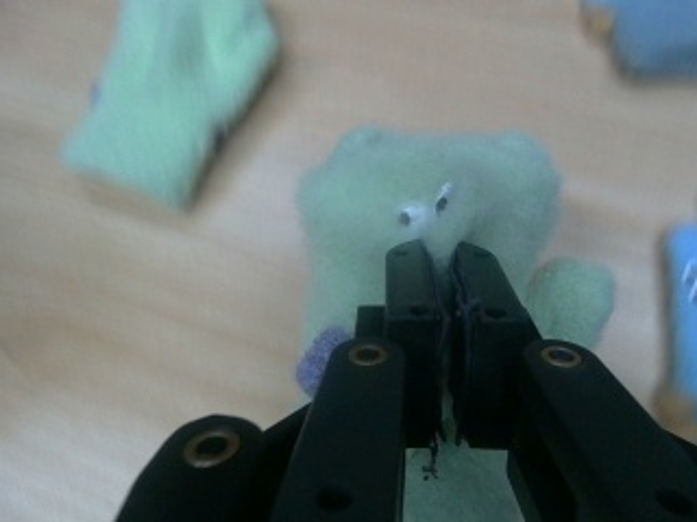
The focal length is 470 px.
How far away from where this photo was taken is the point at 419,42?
0.22 meters

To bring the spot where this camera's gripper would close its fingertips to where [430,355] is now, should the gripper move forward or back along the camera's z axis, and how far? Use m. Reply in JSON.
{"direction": "back", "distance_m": 0.035}

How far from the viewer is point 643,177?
0.598 feet

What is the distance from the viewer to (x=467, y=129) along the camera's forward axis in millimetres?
202

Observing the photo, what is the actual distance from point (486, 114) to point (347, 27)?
8.5cm

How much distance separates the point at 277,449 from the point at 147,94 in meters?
0.21

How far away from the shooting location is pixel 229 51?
23.3cm

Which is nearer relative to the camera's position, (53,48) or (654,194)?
(654,194)

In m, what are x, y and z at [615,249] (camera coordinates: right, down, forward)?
(0.102, -0.005, 0.173)

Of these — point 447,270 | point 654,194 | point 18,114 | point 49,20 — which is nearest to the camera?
point 447,270

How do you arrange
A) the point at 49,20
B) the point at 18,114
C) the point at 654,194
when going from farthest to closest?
the point at 49,20, the point at 18,114, the point at 654,194

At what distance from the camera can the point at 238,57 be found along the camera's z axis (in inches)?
9.09

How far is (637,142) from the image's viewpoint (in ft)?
0.62

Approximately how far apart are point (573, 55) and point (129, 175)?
20.7 cm

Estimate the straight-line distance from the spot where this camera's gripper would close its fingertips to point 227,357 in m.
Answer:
0.10

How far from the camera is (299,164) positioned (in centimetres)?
20.7

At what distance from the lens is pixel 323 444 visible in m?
0.05

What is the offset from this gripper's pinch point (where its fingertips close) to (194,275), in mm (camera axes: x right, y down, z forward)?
(-79, -3, 84)

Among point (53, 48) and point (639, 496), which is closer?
point (639, 496)

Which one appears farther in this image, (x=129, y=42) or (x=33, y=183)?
(x=129, y=42)

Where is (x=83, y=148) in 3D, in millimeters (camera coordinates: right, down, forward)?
(-118, -50, 222)

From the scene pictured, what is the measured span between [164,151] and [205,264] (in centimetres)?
6.0

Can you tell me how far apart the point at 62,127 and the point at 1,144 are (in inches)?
1.11

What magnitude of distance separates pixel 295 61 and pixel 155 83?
0.07 meters

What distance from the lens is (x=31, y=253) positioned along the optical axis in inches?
8.16

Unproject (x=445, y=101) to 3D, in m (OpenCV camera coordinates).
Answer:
(0.044, -0.072, 0.209)

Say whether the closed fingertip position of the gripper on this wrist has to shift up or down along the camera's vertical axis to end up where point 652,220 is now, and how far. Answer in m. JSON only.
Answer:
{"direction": "up", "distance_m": 0.024}
